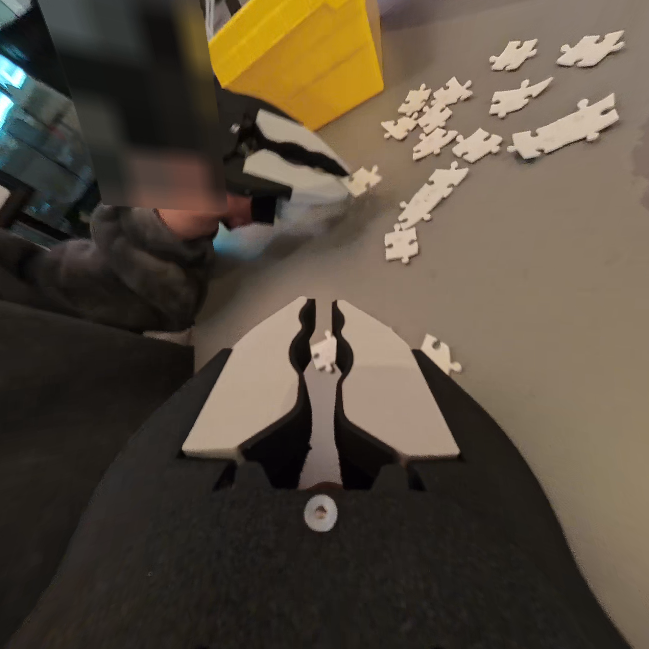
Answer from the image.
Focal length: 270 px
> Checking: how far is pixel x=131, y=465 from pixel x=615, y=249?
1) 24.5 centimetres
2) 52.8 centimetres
1
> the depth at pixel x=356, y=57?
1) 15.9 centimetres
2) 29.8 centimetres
2
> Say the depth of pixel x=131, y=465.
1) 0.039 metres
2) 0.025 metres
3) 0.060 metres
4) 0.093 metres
3
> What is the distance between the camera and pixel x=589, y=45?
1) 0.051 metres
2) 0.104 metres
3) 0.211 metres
3
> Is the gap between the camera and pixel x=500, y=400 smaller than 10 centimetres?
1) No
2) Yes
1
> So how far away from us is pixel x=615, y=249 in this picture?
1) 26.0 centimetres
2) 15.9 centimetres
2
